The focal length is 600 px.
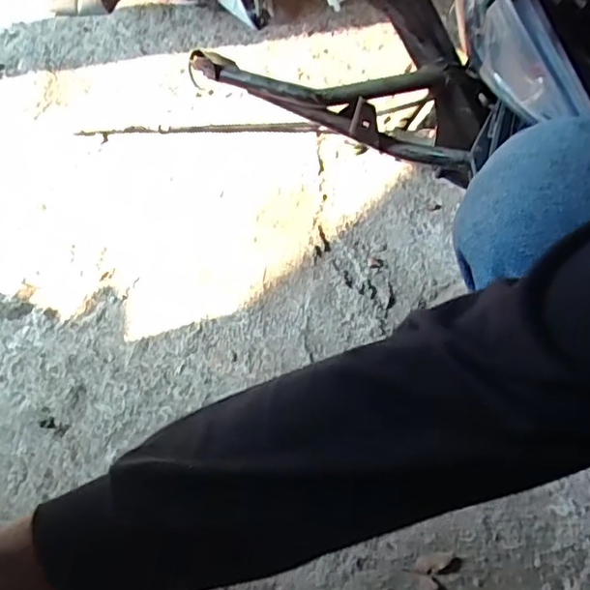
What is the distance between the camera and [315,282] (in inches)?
26.49

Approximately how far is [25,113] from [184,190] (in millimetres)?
284

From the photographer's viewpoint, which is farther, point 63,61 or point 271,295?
point 63,61

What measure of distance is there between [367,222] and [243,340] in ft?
0.699

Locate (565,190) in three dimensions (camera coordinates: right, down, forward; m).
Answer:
(0.133, -0.052, 0.296)

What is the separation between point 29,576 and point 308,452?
157 mm

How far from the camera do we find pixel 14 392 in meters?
0.631

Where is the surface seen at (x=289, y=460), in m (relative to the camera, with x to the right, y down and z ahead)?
(-0.002, 0.069, 0.251)

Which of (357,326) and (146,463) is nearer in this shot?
(146,463)

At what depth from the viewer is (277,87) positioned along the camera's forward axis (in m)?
0.598

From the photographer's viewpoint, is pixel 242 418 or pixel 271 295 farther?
pixel 271 295

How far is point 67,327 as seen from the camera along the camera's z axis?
2.204ft

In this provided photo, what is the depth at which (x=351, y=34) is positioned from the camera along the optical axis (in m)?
0.901

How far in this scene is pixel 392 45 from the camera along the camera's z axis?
2.782 feet

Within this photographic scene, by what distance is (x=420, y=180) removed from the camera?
2.426 feet

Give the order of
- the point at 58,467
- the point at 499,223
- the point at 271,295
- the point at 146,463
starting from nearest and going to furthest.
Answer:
the point at 146,463 → the point at 499,223 → the point at 58,467 → the point at 271,295

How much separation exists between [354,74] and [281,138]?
177 millimetres

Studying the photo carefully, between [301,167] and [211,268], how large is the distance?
6.94 inches

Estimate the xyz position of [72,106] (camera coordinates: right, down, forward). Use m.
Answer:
(-0.320, -0.270, 0.860)

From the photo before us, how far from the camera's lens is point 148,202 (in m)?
0.777

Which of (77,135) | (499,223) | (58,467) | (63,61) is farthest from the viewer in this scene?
(63,61)

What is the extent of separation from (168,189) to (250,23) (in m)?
0.327

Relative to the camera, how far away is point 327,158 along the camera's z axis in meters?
0.775
